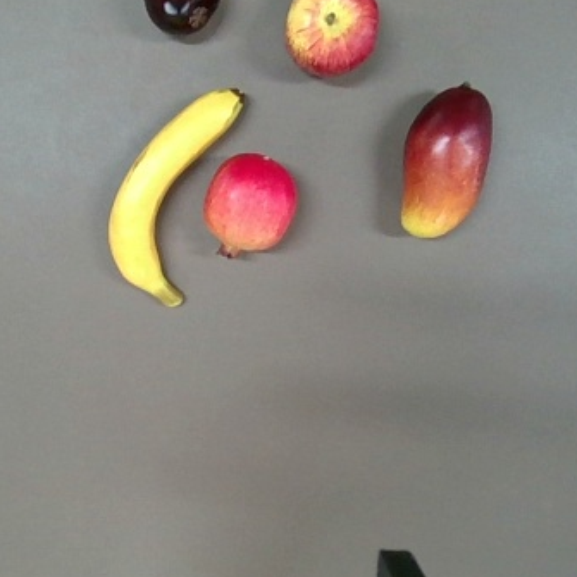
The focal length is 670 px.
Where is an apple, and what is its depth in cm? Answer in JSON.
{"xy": [333, 11], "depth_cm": 48.8}
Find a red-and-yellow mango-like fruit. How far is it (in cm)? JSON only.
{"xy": [448, 143], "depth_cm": 51.6}
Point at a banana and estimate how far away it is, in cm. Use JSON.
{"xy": [210, 114], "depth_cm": 54.4}
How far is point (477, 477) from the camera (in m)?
0.637
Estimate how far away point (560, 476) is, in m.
0.633
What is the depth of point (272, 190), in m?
0.523
